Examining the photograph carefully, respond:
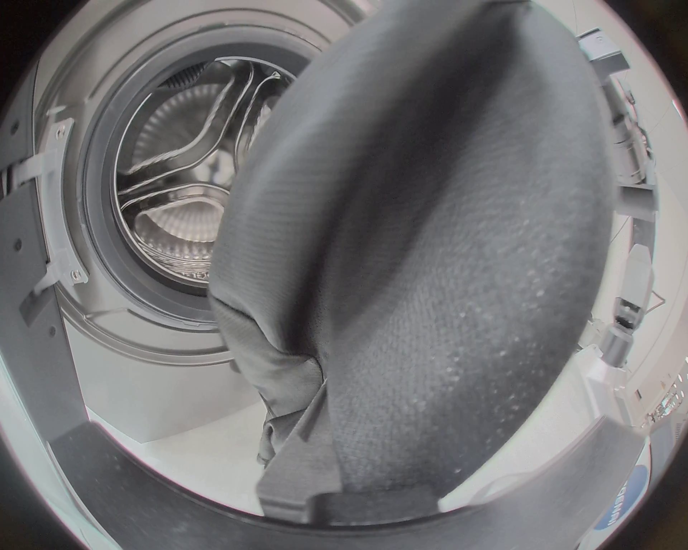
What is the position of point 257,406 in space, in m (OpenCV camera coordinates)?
(-0.213, 0.325, 0.375)

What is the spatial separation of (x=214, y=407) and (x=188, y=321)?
0.24 meters

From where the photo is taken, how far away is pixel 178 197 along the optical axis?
0.969 feet

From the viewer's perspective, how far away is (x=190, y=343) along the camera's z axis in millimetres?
185

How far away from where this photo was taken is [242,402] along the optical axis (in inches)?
13.02

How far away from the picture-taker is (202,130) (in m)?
0.25

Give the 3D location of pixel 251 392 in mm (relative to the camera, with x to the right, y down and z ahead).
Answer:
(-201, 257, 338)

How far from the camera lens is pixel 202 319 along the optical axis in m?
0.18

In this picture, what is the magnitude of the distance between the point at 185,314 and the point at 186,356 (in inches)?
2.72

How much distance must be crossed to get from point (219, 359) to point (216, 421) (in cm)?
24.6

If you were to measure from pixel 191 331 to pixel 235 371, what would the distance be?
0.428 ft

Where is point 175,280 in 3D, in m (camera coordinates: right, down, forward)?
(-0.218, 0.007, 0.190)

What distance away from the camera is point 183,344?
17.8 centimetres

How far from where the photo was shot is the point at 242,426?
32.0 cm

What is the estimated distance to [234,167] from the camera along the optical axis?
34.0 centimetres

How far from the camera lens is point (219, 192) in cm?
35.0

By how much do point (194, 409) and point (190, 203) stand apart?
0.42 m

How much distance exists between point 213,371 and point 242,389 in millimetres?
111
